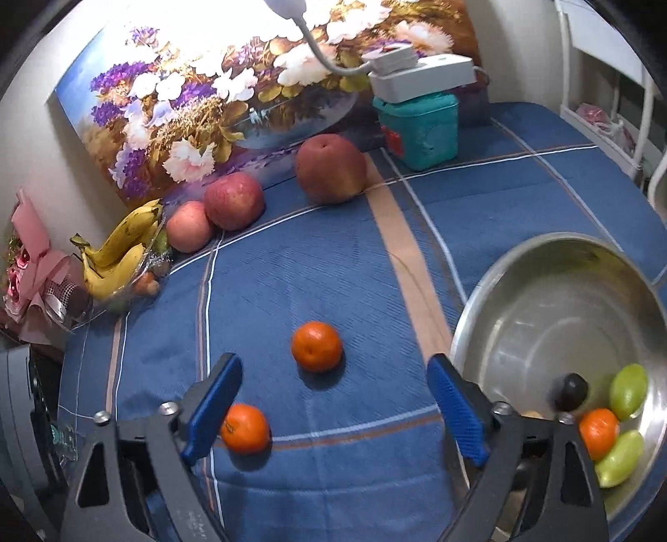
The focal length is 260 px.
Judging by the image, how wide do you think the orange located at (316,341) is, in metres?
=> The width across the orange located at (316,341) works out to 0.036 metres.
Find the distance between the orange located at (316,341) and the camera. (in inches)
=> The estimated depth of the orange located at (316,341) from the camera is 6.7 inches.
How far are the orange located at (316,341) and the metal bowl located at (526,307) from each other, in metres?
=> Straight-line distance, the orange located at (316,341) to the metal bowl located at (526,307): 0.160 metres.
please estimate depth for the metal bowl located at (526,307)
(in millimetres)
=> The metal bowl located at (526,307) is at a depth of 153 millimetres.
